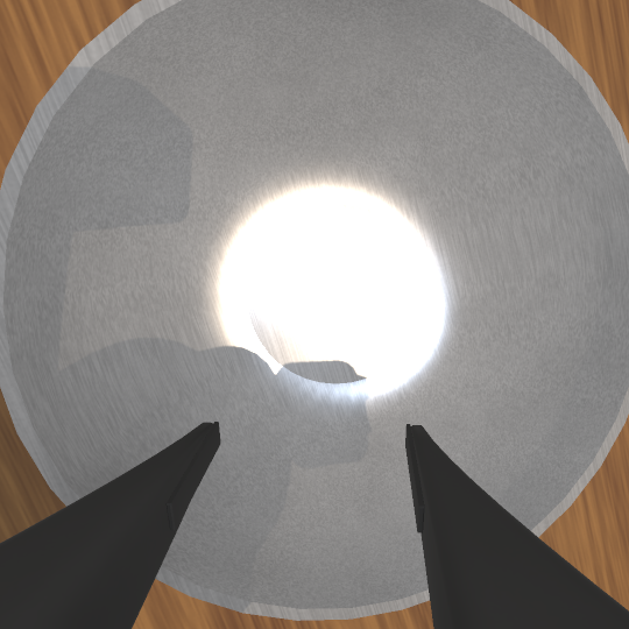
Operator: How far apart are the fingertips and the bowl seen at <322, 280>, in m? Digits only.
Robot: 0.048
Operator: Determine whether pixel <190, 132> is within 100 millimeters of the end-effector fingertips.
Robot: Yes.
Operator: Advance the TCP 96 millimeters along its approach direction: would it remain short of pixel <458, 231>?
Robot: No.
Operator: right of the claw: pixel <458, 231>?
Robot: Yes.
